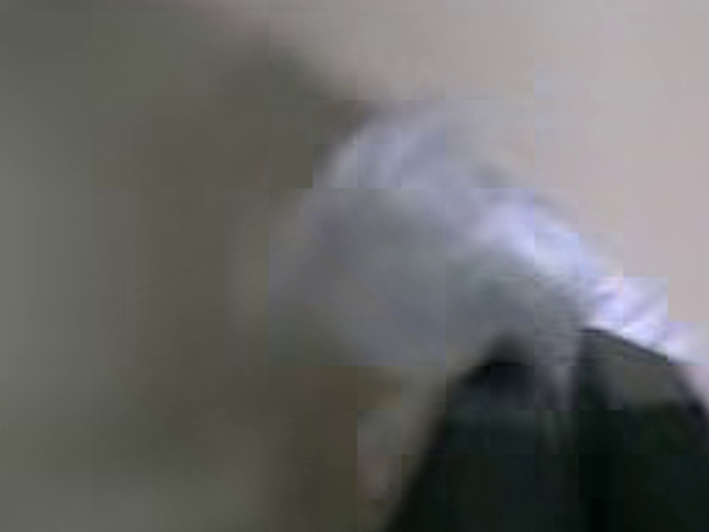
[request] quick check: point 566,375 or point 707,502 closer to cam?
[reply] Going with point 707,502.
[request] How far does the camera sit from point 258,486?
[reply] Its depth is about 4.3 inches.
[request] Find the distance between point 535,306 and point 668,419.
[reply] Approximately 1.1 inches.
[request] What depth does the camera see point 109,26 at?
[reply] 4.7 inches or so.
